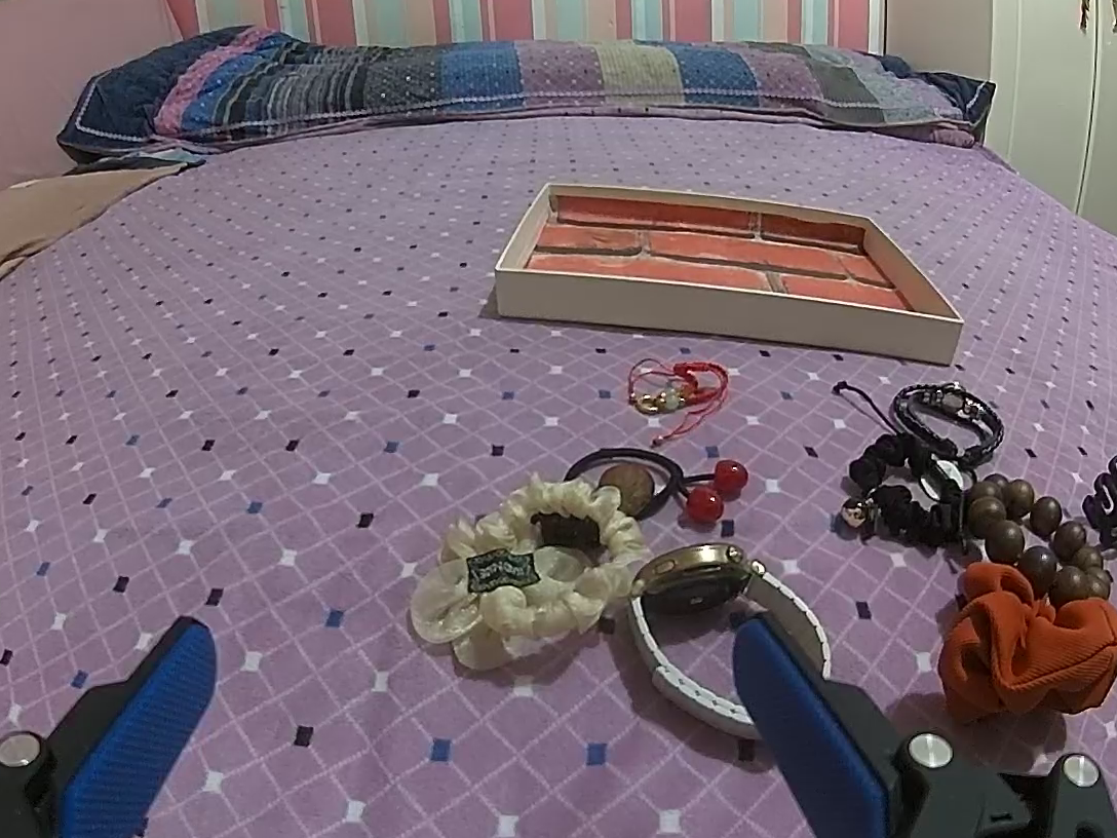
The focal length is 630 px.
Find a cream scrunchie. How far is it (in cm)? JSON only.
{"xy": [500, 594], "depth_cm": 21.1}
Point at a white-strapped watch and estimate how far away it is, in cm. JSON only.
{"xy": [688, 580], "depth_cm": 20.6}
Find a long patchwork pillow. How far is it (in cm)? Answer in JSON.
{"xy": [238, 84], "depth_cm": 124.6}
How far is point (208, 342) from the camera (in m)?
0.434
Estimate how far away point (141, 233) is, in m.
0.735
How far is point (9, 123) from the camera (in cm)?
102.3
